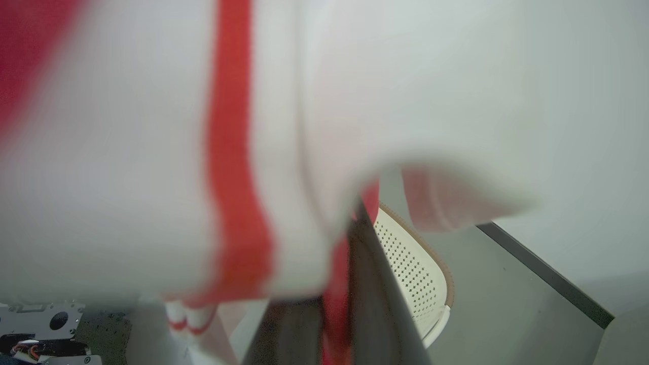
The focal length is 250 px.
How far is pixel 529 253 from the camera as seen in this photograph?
0.538 m

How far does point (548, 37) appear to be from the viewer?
0.376 metres

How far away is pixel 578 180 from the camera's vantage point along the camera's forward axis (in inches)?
16.33

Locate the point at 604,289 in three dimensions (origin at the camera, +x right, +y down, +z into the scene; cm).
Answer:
(51.5, 20.0, 43.2)

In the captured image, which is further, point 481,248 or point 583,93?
point 481,248

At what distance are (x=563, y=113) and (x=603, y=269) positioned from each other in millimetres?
294

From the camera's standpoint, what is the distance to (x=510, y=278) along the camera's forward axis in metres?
0.581

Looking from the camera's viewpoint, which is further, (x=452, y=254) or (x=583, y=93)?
(x=452, y=254)

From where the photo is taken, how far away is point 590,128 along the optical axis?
1.229ft

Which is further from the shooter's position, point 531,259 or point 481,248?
point 481,248

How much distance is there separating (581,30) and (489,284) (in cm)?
50.9

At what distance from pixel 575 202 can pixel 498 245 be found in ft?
0.772

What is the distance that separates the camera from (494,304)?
0.535m

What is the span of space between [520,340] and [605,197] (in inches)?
12.63

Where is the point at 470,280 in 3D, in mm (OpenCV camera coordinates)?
(333, 229, 570)

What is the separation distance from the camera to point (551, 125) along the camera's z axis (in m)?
0.419

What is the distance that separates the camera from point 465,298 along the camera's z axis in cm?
54.1
